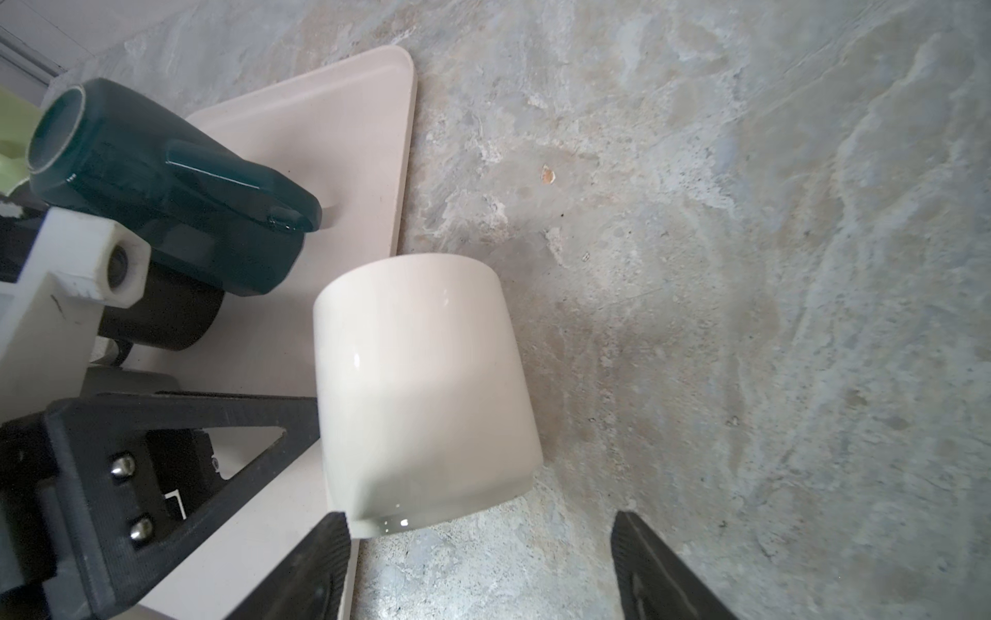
Input: Check whether the dark green mug sits less than 30 centimetres away from the jaw tips.
Output: Yes.
